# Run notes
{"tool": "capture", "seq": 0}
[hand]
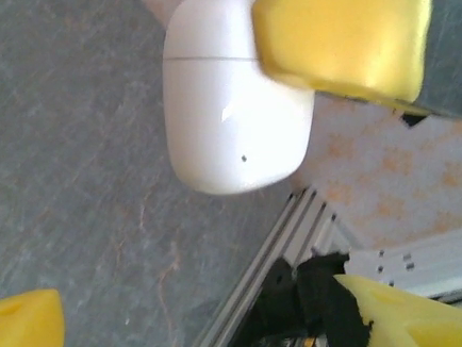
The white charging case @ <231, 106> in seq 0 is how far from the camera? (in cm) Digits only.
8.2

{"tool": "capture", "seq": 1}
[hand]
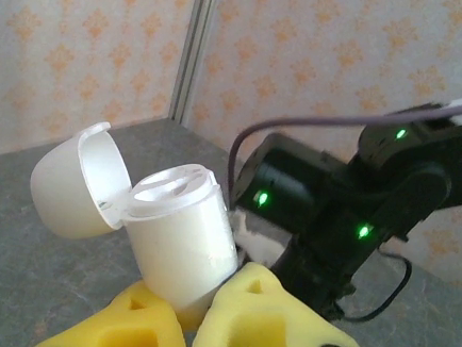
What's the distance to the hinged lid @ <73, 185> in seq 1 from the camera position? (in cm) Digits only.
7.5

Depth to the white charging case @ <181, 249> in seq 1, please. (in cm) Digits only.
7.7

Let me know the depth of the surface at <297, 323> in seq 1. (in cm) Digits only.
6.9

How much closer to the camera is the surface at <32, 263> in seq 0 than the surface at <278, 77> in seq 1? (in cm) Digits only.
48.2

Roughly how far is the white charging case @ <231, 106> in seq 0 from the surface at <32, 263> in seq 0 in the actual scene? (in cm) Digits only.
38.5

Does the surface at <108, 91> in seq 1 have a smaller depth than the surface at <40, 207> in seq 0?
No

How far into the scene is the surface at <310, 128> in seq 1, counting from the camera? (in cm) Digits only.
87.1

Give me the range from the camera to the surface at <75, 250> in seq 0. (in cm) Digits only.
43.6

